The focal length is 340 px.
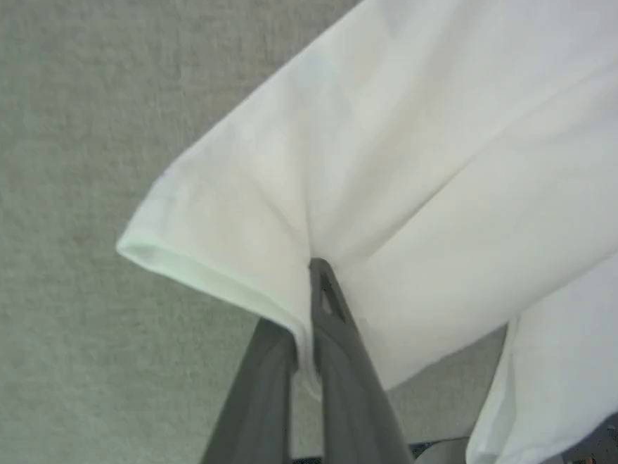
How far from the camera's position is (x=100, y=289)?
0.409 feet

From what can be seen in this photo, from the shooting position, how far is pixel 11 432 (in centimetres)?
12.6

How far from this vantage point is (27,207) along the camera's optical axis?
116mm

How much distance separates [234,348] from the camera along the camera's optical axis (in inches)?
5.28

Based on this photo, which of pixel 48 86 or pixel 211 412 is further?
pixel 211 412

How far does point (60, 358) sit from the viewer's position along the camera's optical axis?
0.126 metres

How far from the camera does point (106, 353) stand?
12.9 cm

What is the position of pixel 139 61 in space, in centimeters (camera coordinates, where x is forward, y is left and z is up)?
(11.8, 5.7, 5.8)

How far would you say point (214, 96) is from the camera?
12.1 cm

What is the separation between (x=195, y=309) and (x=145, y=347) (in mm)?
25

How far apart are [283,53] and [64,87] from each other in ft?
0.244

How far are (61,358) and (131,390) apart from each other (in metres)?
0.028

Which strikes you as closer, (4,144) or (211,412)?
(4,144)

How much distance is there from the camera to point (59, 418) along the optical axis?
12.9 cm

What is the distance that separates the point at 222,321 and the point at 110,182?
0.206 ft

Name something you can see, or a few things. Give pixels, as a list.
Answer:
- white hem (237,249)

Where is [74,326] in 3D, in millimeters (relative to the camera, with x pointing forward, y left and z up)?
(125, 85, -34)
